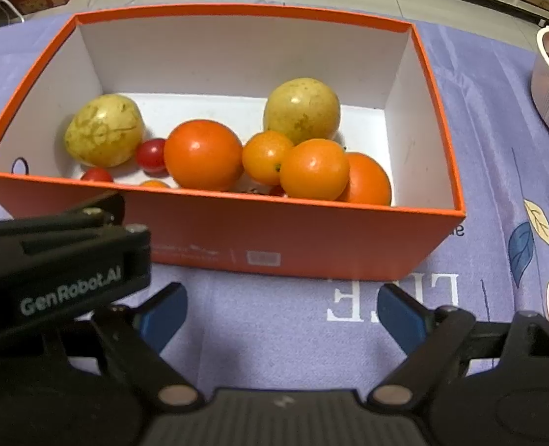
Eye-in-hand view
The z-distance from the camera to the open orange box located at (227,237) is 20.2 centimeters.
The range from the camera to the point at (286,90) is 25.9 centimeters.
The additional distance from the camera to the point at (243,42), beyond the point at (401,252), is 7.0 centimeters.
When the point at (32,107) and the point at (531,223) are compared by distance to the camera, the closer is the point at (32,107).
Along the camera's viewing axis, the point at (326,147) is 20.8 centimeters out.
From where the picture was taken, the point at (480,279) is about 25.5 centimeters away.
